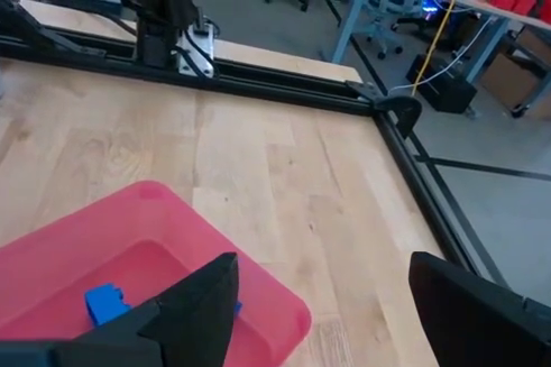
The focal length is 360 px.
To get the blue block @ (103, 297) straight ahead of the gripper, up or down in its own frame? Down.
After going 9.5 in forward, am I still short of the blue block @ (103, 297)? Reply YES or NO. NO.
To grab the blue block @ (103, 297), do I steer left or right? Left.
